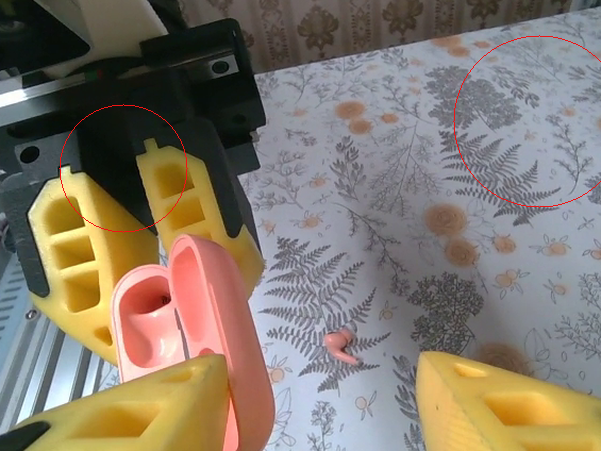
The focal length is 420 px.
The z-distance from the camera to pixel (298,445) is 29 cm.
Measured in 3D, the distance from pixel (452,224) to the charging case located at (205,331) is 33 cm.
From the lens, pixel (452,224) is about 39 cm away.
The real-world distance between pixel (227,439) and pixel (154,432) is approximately 4 cm.
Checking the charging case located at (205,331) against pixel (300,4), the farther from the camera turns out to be pixel (300,4).
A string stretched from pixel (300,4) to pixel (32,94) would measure 60 cm.
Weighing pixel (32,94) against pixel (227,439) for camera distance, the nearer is pixel (227,439).
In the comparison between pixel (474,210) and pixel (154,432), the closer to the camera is pixel (154,432).
